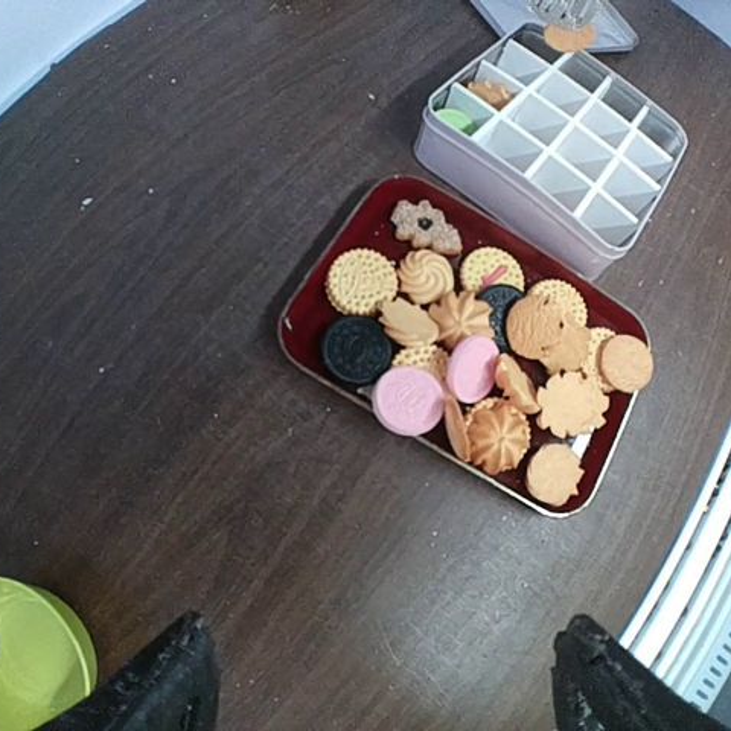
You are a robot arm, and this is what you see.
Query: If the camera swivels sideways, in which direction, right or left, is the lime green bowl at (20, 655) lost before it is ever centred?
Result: Right.
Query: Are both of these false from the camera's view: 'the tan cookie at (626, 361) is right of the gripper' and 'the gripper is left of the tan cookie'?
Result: No.
